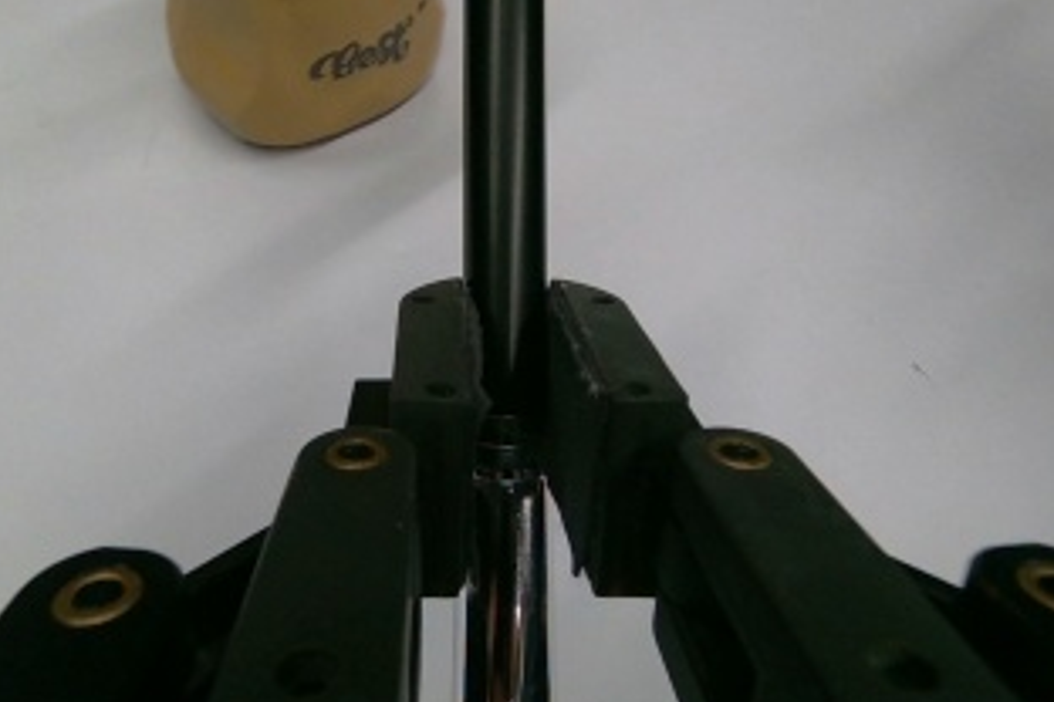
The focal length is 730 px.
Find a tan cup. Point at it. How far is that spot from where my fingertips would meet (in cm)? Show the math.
Where the fingertips would meet: at (525, 386), depth ~ 11.2 cm
Tan cup: at (302, 15), depth ~ 18.4 cm
Ahead = object depth - fingertip depth = 18.4 - 11.2 = 7.2 cm
Right of the fingertips ~ -4.9 cm
Down from the fingertips ~ -9.0 cm
Total distance = sqrt(ahead**2 + right**2 + down**2) = sqrt(7.2**2 + (-4.9)**2 + (-9.0)**2) = 12.5 cm
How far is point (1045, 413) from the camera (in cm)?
21.0
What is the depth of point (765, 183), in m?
0.242
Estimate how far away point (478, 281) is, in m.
0.092
